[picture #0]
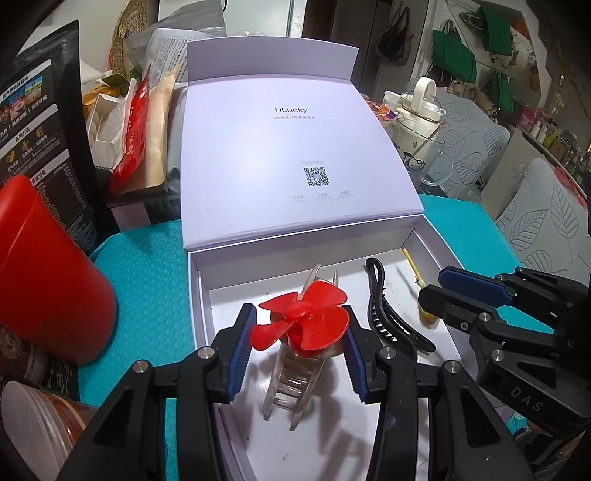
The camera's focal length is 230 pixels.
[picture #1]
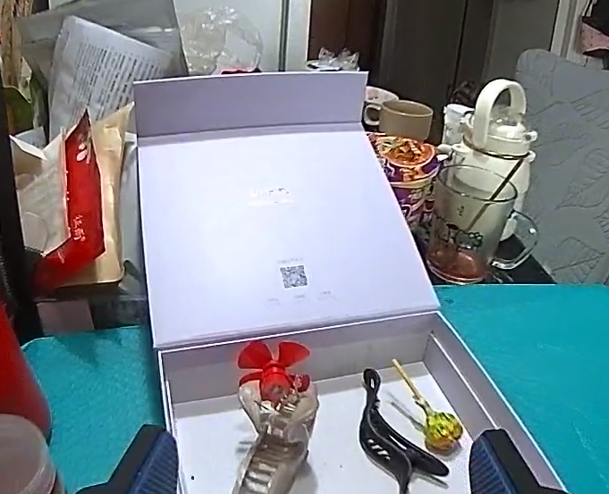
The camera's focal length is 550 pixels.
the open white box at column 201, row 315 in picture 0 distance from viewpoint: 13.9 cm.
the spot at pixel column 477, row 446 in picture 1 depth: 10.8 cm.
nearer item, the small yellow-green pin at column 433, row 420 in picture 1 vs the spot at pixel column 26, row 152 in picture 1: The small yellow-green pin at column 433, row 420 in picture 1.
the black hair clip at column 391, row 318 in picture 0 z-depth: 17.3 cm.
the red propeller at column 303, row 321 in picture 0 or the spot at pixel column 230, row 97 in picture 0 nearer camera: The red propeller at column 303, row 321 in picture 0.
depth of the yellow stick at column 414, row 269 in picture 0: 22.3 cm.
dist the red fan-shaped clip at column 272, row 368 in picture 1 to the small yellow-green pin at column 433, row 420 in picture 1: 12.5 cm.
